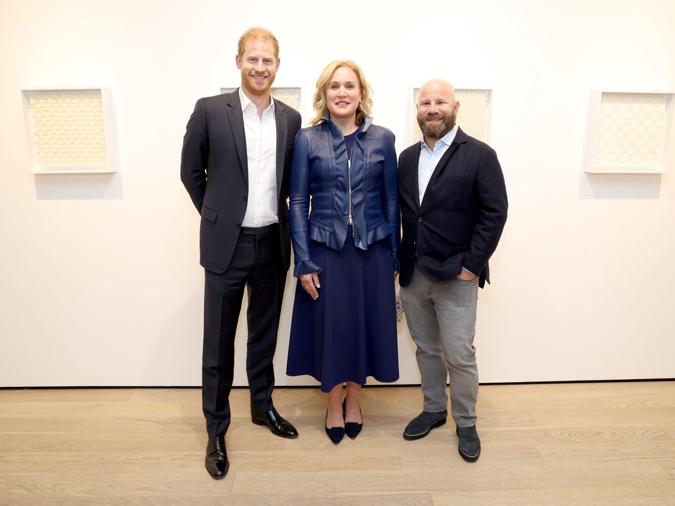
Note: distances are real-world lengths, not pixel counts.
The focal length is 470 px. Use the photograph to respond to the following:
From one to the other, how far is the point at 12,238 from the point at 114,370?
0.96m

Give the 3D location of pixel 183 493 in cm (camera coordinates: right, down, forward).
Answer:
(-63, 99, 194)

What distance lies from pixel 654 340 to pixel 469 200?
1.78m

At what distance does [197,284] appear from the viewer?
2.77m

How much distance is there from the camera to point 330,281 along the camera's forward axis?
2.15 m

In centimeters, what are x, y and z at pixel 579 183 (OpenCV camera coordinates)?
(140, -40, 269)

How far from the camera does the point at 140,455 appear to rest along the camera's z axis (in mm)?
2190

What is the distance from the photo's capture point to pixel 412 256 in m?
2.18

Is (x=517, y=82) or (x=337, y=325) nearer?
(x=337, y=325)

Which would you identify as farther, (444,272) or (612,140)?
(612,140)

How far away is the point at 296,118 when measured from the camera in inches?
86.4

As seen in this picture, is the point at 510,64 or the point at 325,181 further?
the point at 510,64

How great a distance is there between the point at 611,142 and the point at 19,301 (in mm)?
3528

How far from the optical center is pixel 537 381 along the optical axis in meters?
2.89

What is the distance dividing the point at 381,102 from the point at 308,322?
49.7 inches

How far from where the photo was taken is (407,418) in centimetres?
250

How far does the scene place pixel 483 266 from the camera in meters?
2.07

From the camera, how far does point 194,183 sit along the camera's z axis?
2128 mm

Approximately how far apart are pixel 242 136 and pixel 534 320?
201 centimetres

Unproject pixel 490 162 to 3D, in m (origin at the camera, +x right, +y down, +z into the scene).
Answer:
(0.65, -0.39, 1.99)

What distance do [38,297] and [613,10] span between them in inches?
143
